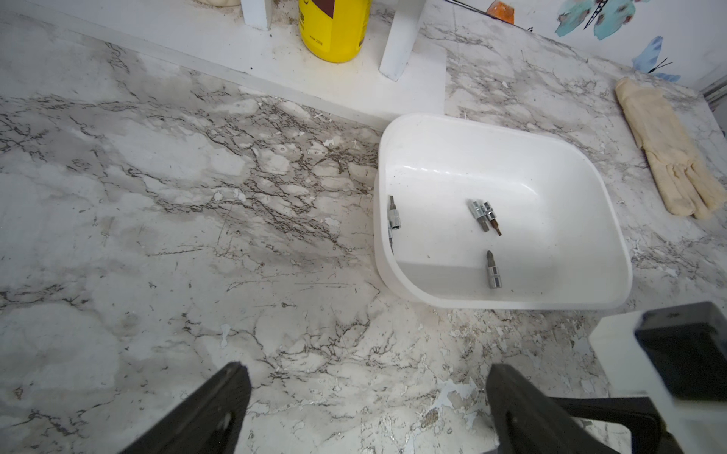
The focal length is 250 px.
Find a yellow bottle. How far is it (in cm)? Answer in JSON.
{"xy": [331, 21], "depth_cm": 24.7}
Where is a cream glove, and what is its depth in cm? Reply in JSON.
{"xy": [645, 112], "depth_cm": 42.5}
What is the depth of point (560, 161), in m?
0.279
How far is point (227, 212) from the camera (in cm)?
22.7
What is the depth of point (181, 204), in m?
0.220
